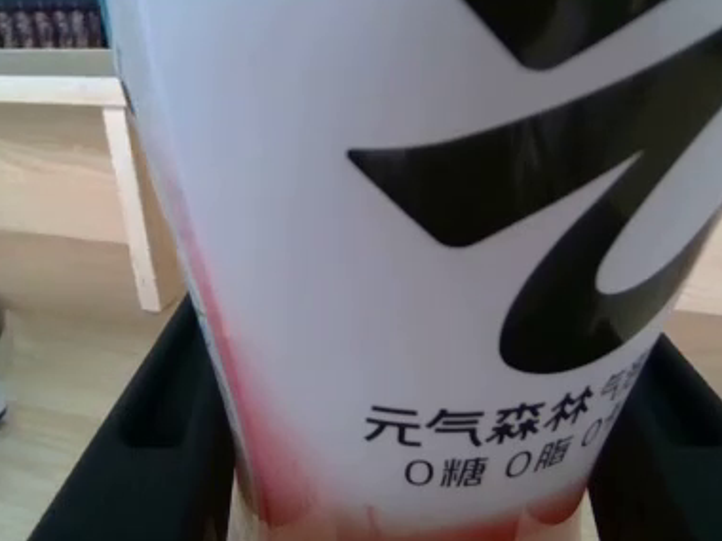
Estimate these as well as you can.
Q: How far back from the lens is the surface at x=8, y=126 in metres?
A: 0.592
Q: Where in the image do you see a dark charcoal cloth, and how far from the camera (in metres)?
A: No dark charcoal cloth visible.
